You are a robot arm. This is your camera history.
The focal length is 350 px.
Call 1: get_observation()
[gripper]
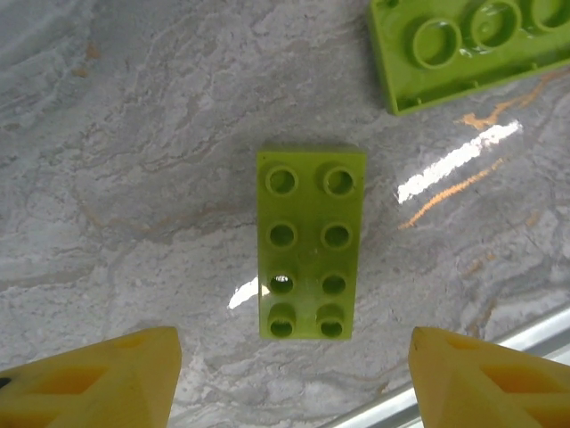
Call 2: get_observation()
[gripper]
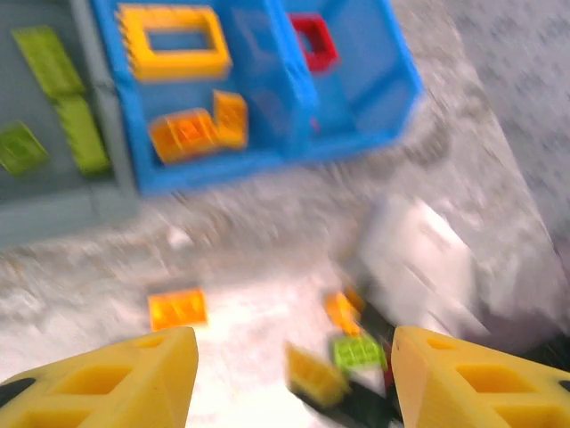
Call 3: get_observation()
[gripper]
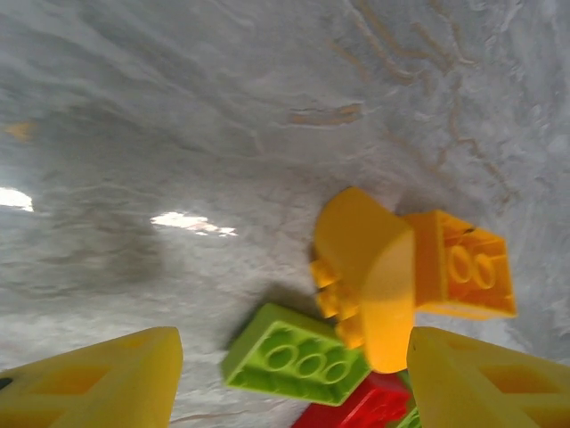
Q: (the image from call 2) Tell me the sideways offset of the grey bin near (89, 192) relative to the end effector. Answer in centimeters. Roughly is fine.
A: left by 16
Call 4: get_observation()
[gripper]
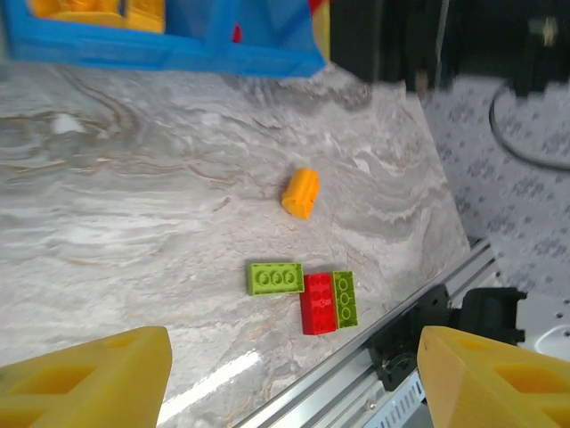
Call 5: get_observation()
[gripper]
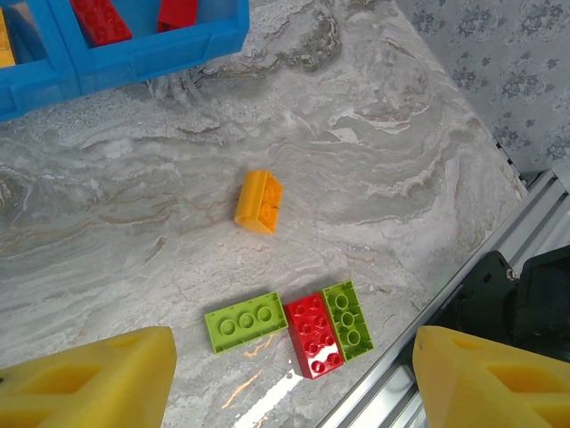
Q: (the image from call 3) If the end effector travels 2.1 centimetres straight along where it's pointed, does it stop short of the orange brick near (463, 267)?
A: yes
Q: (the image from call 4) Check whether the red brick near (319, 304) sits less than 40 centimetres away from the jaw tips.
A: yes
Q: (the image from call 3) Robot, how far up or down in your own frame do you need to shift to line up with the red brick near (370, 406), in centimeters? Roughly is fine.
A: down by 7
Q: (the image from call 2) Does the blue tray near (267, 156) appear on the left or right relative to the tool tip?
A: left
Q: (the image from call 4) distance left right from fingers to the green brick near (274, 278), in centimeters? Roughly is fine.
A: left by 2
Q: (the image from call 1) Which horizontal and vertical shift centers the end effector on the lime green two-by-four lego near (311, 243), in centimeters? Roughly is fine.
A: right by 1, up by 2
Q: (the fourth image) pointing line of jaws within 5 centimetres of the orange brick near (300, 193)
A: no
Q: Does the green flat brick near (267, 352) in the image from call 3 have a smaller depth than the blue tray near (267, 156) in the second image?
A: yes
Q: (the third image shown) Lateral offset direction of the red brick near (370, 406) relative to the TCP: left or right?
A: right
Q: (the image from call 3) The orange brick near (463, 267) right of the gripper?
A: yes
